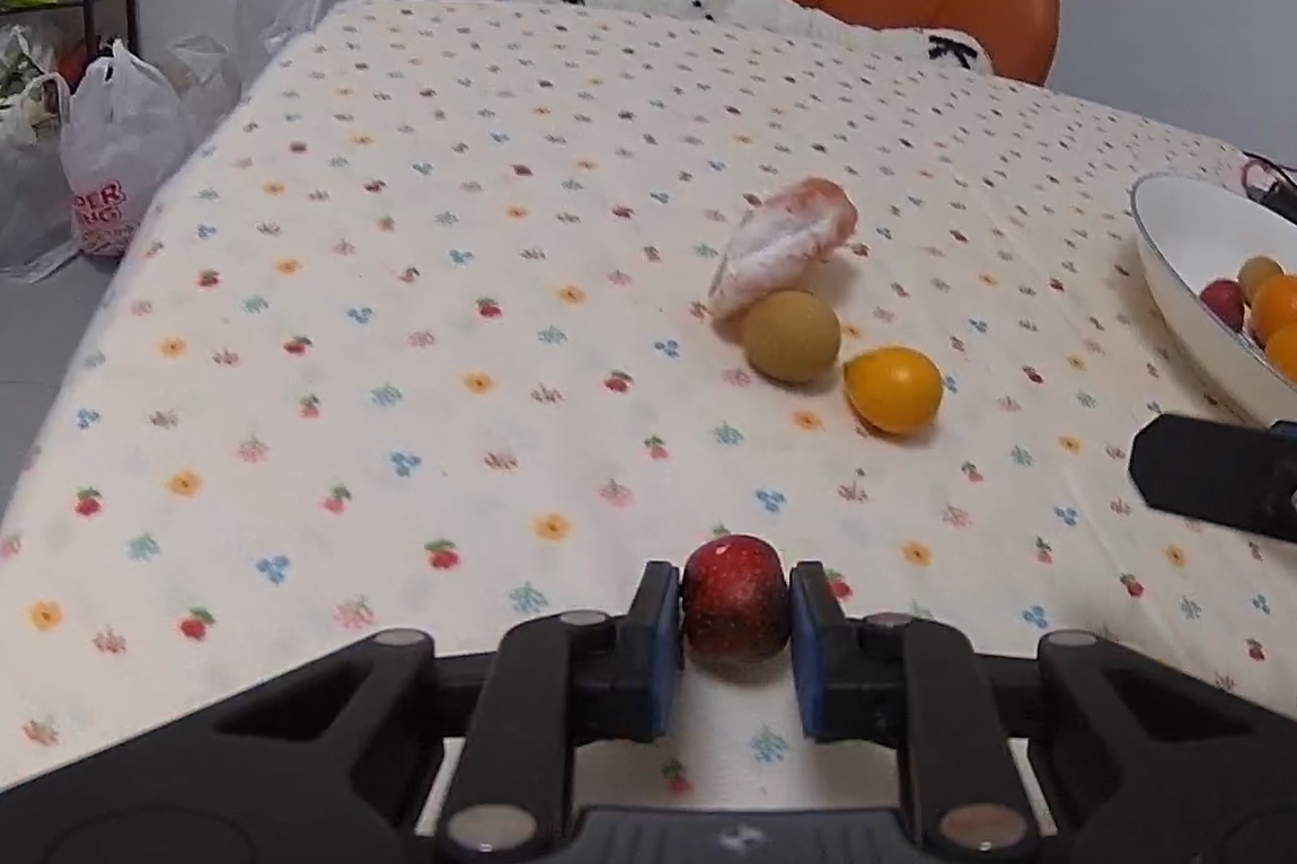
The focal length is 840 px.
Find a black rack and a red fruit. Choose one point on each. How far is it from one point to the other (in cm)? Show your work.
Black rack: pixel (81, 2), depth ≈ 108.1 cm
Red fruit: pixel (733, 583), depth ≈ 15.2 cm
Gap across the image ≈ 143.9 cm
Depth gap = 108.1 - 15.2 = 92.9 cm
Straight-line distance = √(gap across the image² + depth gap²) = √(143.9² + 92.9²) = 171.3 cm
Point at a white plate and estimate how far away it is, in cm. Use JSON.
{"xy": [1197, 231], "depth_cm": 37.6}
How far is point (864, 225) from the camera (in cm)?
33.1
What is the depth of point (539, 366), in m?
0.225
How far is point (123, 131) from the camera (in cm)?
103.0
